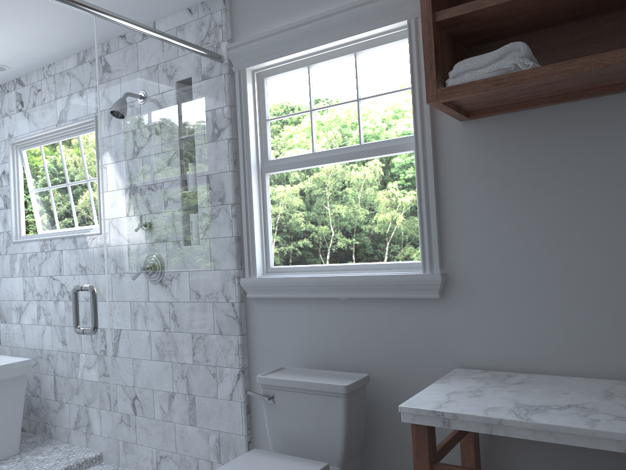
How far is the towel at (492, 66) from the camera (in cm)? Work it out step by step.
Edge pixels: (445, 81), (537, 61)
Physical span: about 31.5 cm
Apparent span = sqrt((537 - 445)^2 + (81 - 61)^2) = 94 px
Focal length: about 540 px
Distance = focal length * physical span / apparent span = 540 * 31.5 / 94 = 181.0 cm
